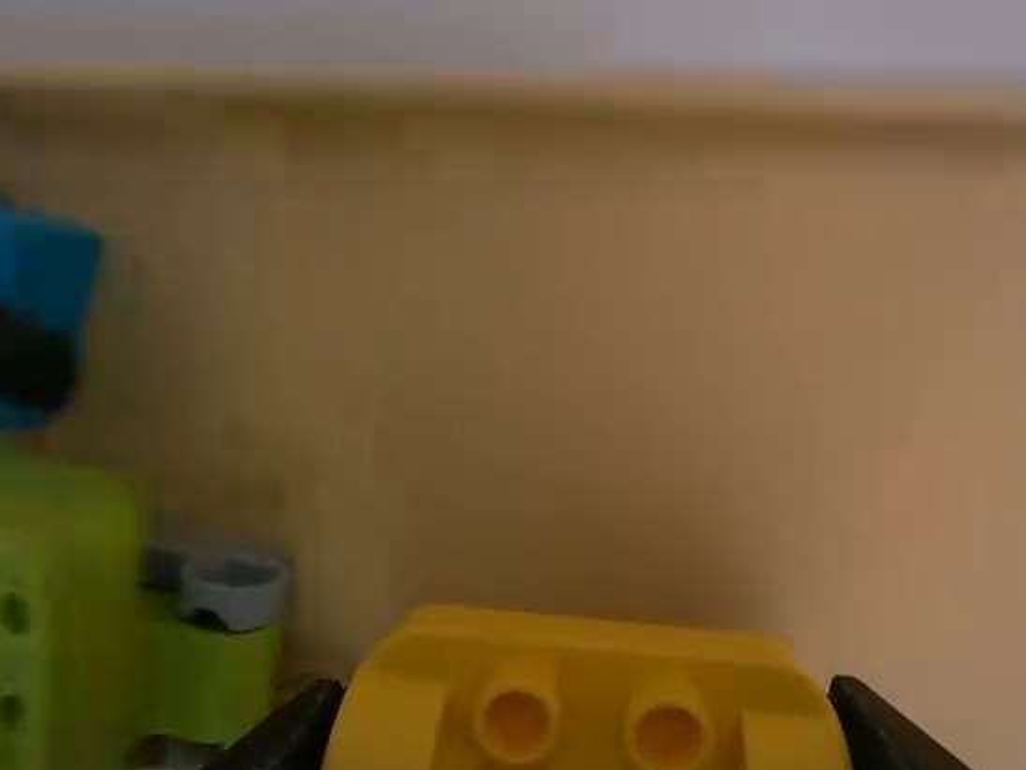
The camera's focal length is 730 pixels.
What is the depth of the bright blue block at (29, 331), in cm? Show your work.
Physical span ≈ 3.3 cm
Opposite edges: (29, 210), (29, 428)
Span in the image = 428 - 210 = 218 px
Depth = focal length * physical span / span in the image = 730 * 3.3 / 218 = 11.1 cm
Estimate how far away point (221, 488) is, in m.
0.12
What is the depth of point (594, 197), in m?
0.11
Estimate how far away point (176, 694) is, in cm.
10.7
